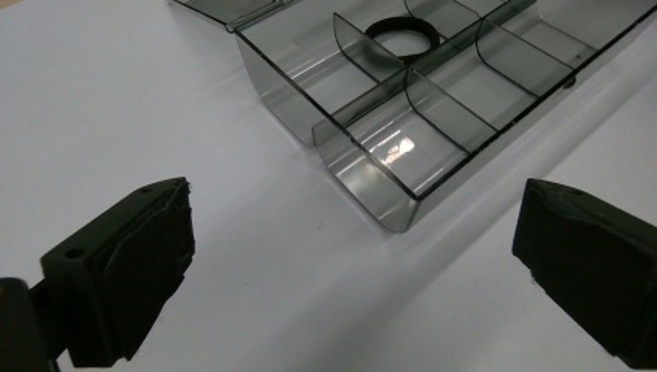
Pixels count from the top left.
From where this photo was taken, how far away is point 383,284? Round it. 0.15 metres
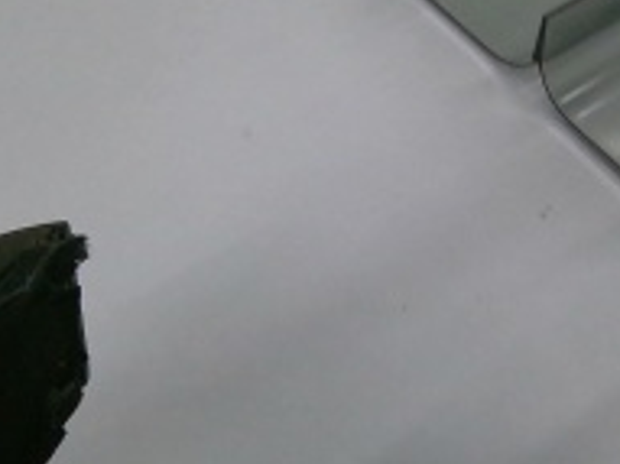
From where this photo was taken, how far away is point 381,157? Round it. 0.18 metres
